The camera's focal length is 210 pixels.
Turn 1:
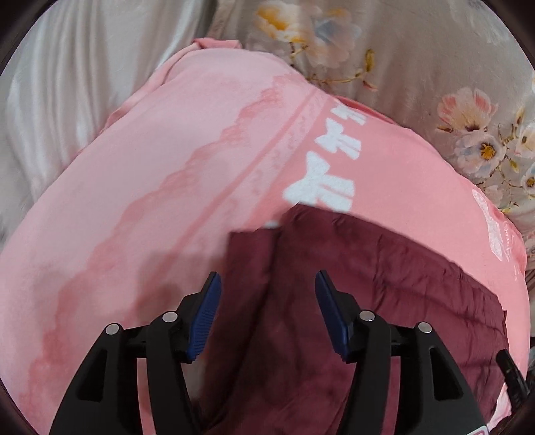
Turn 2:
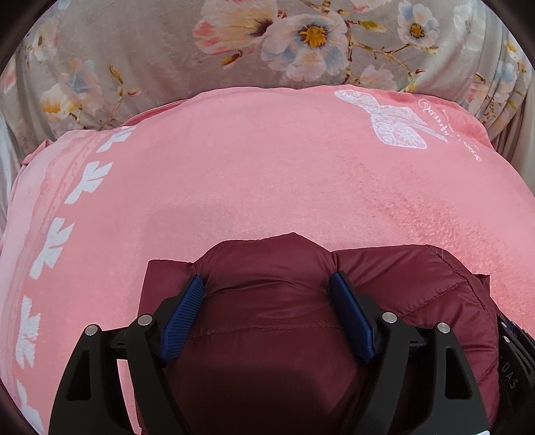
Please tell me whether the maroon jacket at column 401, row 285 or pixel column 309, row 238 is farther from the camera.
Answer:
Farther: pixel column 309, row 238
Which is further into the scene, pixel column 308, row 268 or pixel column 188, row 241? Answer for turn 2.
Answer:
Pixel column 188, row 241 lies farther out.
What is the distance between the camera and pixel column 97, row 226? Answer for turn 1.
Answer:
Its depth is about 0.172 m.
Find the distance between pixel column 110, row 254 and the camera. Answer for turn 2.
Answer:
About 0.173 m.
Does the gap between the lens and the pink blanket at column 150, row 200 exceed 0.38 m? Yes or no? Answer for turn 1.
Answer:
no
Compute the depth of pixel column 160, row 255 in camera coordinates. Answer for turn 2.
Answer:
Close to 0.172 m.
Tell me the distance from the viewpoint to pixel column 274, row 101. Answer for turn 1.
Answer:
Depth: 0.327 m.
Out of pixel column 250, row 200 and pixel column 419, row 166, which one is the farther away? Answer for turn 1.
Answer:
I think pixel column 419, row 166.
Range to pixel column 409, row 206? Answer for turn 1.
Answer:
Its depth is about 0.300 m.
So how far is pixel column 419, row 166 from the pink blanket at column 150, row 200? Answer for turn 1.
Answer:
Around 0.528 m, point to point.
